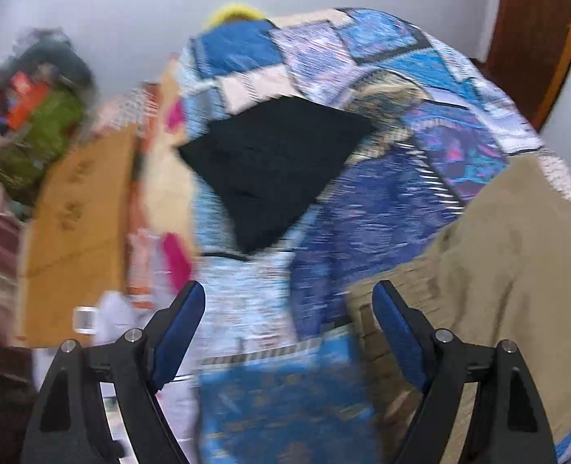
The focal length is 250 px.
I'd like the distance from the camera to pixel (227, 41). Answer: 0.48 m
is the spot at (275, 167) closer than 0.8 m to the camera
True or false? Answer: True
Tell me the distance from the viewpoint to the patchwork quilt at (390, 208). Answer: 0.23 m
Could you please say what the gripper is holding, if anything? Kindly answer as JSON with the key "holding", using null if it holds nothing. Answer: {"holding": null}
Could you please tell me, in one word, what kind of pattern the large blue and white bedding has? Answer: Patchwork
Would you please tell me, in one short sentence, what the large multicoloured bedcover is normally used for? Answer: It is normally used to cover a bed and keep people warm.
